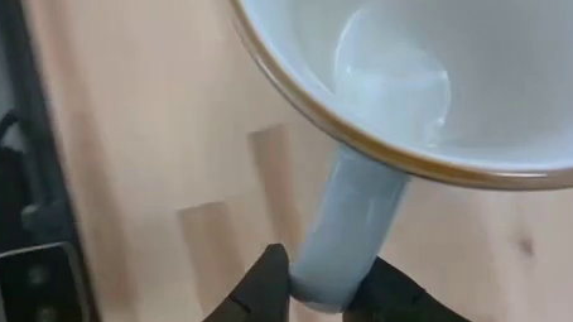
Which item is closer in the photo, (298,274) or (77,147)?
(298,274)

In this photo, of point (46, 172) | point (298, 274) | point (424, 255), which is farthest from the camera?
point (46, 172)

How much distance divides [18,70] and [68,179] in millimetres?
56

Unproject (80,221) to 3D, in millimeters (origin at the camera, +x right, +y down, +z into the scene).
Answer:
(-95, 28, 182)

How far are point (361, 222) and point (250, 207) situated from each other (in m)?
0.094

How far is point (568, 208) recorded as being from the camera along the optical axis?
0.155 meters

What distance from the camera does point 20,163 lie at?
0.183 meters

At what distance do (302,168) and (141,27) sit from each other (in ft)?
0.307

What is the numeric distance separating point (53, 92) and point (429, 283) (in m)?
0.184

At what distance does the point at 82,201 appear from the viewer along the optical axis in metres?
0.182

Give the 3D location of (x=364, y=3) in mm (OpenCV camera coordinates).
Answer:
(19, -38, 103)

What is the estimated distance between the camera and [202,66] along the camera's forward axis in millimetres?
176

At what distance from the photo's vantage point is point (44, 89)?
0.186m

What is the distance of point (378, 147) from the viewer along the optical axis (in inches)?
2.39

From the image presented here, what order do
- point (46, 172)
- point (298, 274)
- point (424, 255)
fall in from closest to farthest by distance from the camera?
point (298, 274) → point (424, 255) → point (46, 172)

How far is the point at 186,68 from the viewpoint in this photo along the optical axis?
177mm

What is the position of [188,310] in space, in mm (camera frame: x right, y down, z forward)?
(-43, 65, 174)

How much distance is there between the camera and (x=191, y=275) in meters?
0.174

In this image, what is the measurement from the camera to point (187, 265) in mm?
175

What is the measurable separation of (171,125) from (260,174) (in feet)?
0.148

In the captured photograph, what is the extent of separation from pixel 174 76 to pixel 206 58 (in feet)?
0.052

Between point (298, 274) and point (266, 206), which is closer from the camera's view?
point (298, 274)
